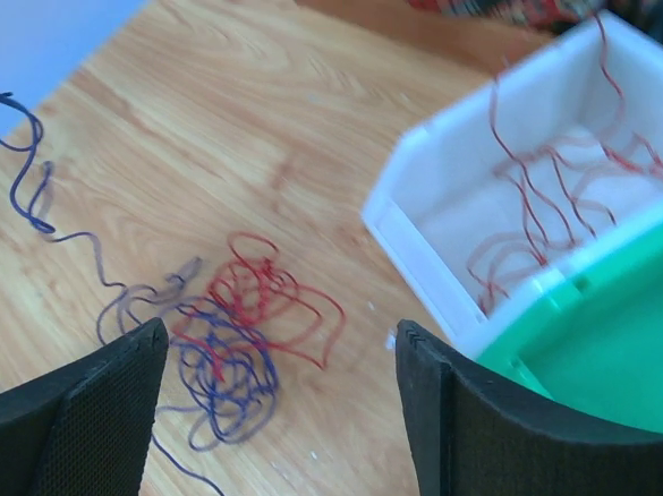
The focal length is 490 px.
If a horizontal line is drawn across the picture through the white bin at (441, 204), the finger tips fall below it.
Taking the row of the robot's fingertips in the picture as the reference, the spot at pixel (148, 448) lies below it.
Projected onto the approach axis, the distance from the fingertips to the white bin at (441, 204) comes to 17.6 cm.
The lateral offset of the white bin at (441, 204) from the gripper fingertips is 10.4 cm to the right.
